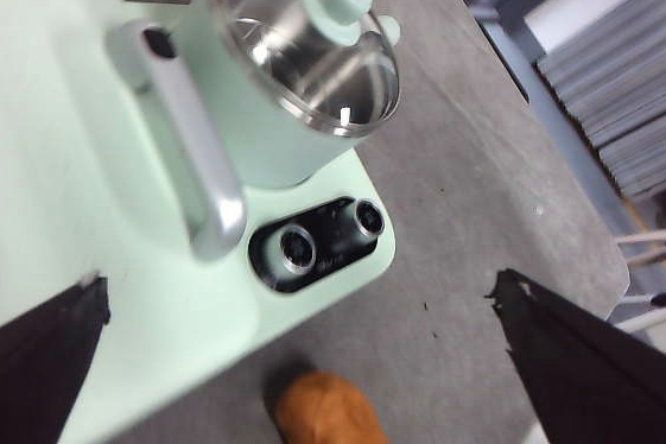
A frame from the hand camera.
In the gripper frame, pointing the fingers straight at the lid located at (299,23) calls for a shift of 3 mm to the left and 30 mm up.
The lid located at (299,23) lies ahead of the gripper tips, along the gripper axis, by 269 mm.
